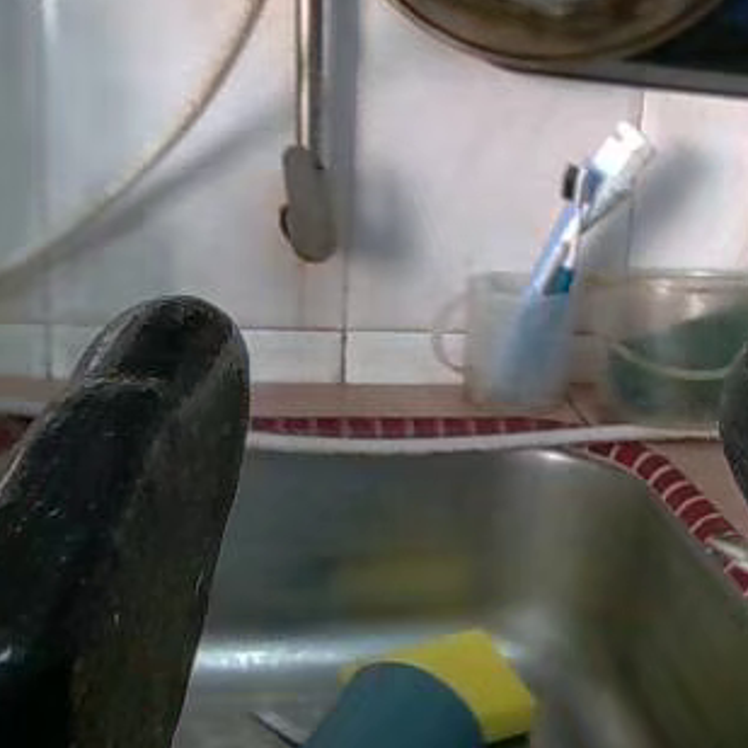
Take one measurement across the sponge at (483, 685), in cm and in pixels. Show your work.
Physical size ~ 7.8 cm
Edge pixels: (424, 644), (531, 719)
Apparent size = sqrt((531 - 424)**2 + (719 - 644)**2) = 131 px
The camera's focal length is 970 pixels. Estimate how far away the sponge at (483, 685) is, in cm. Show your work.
Distance from the camera = focal length * physical size / apparent size = 970 * 7.8 / 131 = 57.8 cm
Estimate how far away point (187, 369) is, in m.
0.084
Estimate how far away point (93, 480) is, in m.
0.067
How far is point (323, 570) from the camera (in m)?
0.602
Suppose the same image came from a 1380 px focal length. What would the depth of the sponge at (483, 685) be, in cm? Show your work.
Distance from the camera = focal length * physical size / apparent size = 1380 * 7.8 / 131 = 82.2 cm
